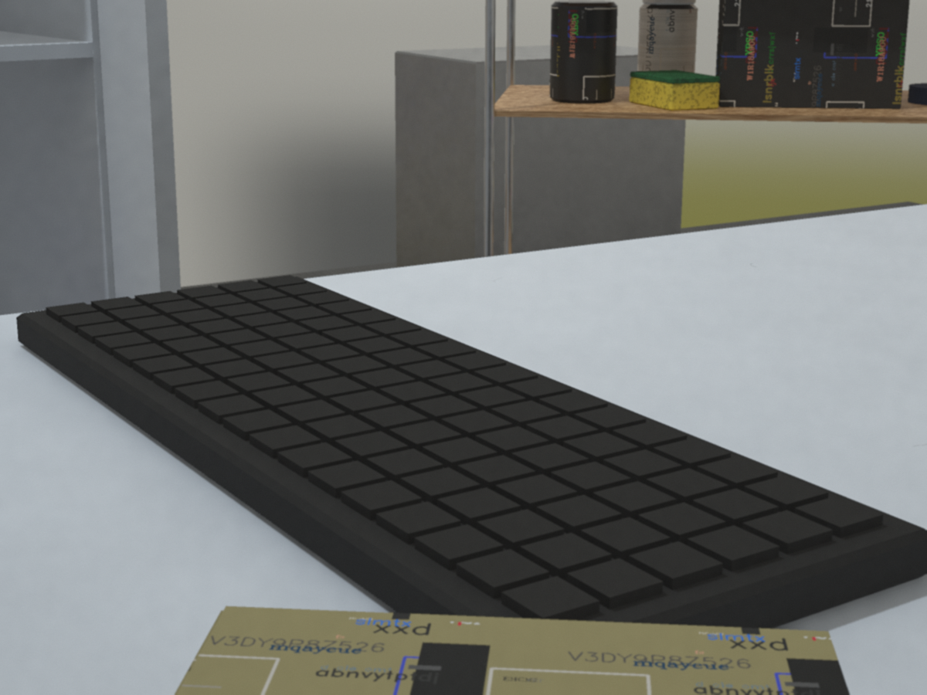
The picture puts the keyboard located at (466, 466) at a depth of 41.7 centimeters.
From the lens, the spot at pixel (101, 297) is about 133.6 centimeters away.
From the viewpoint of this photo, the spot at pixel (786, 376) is 56.4 centimeters away.
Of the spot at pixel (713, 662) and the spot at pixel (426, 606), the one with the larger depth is the spot at pixel (426, 606).
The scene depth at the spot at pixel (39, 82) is 136.5 centimeters.
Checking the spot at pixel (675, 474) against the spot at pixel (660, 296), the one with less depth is the spot at pixel (675, 474).
